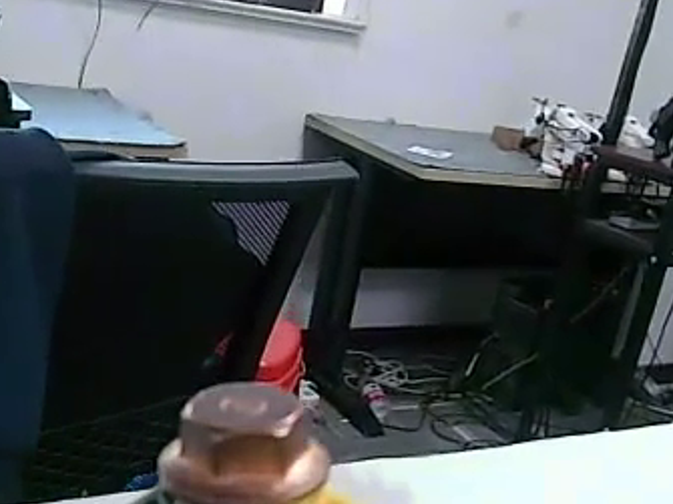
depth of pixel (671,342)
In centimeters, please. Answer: 268.0
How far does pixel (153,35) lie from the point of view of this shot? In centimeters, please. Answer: 232.1
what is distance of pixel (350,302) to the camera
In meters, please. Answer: 2.429
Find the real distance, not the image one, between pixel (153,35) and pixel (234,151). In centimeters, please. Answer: 37.0
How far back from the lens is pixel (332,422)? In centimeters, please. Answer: 214.9
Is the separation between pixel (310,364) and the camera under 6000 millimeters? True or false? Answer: true
